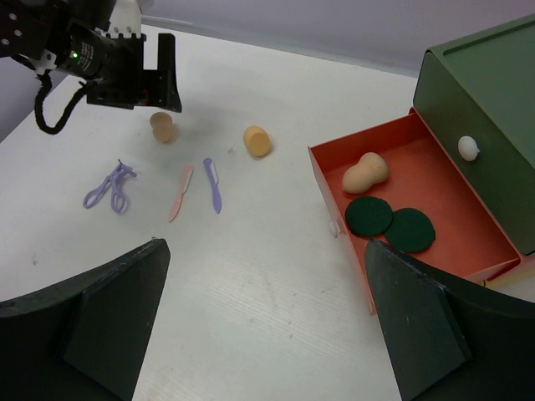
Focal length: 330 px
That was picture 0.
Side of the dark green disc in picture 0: right.
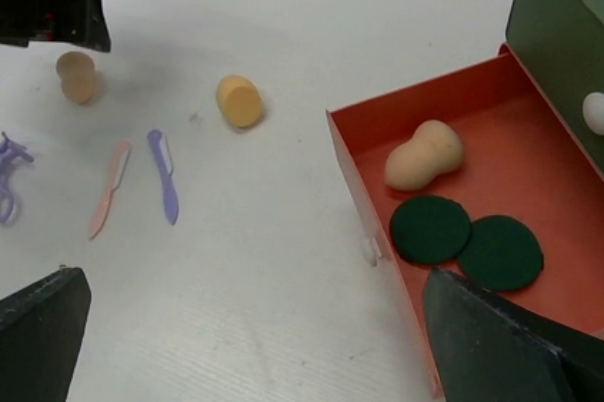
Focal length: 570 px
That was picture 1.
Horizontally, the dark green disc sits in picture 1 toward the right.
